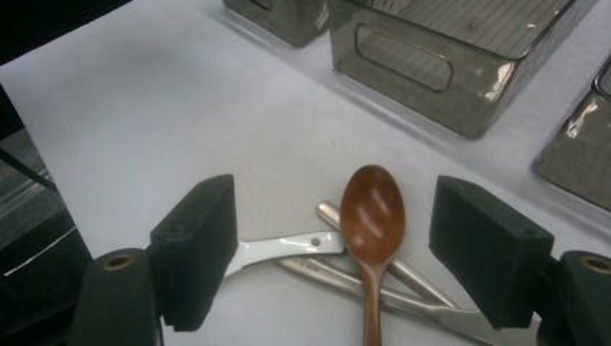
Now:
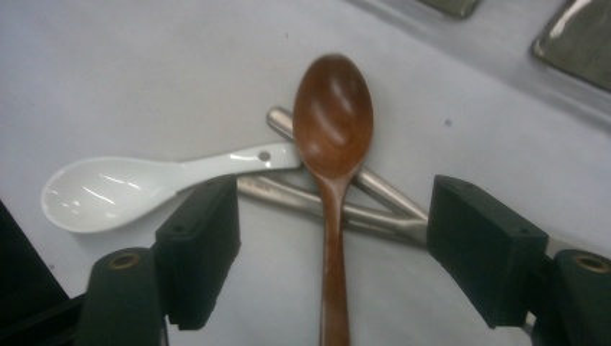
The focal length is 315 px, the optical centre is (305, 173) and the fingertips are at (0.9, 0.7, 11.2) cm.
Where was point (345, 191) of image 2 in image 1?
[381, 276]
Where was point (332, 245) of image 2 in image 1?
[371, 322]
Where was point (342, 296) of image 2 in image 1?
out of view
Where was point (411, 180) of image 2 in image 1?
[436, 271]
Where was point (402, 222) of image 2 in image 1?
[430, 307]
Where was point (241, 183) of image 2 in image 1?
[294, 263]
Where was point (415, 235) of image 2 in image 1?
[442, 319]
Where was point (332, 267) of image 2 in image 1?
[370, 341]
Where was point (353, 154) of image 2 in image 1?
[389, 246]
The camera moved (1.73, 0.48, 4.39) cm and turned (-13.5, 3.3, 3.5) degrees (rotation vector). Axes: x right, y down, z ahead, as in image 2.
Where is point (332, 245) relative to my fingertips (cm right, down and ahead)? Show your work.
In image 1: (371, 322)
Lens distortion: small
With the camera's turn undone = (371, 322) rotated by (13.5, -3.3, -3.5) degrees = (354, 235)
Parallax in x = 354 - 332 = 22 px
Pixels from centre = 354 - 305 = 49 px
Depth = (focal length · move right - pixels from centre · move ahead) / parallax = (315 · 1.73 - 49 · 4.39) / 22 = (544.95 - 215.11) / 22 = 329.84 / 22 = 15.0 cm
Right of the camera = (x - centre x) · depth / focal length = (332 - 305) · 15.0 / 315 = 1.3 cm
Down from the camera = (y - centre y) · depth / focal length = (245 - 173) · 15.0 / 315 = 3.4 cm
From the fingertips = (right, down, depth) - fingertips = (1.3, 3.4, 15.0) - (0.9, 0.7, 11.2) = (0.4, 2.7, 3.8) cm
Would closing now pinch that exact spot? no
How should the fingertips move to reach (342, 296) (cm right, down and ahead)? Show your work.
In image 1: out of view, so can't triangulate
Estimated depth ≈ 14.0 cm
Right of the camera = (x - centre x) · depth / focal length = (342 - 305) · 14.0 / 315 = 1.6 cm
Down from the camera = (y - centre y) · depth / focal length = (296 - 173) · 14.0 / 315 = 5.5 cm
From the fingertips = (right, down, depth) - fingertips = (1.6, 5.5, 14.0) - (0.9, 0.7, 11.2) = (0.7, 4.8, 2.8) cm
Would closing now pinch that exact spot? no
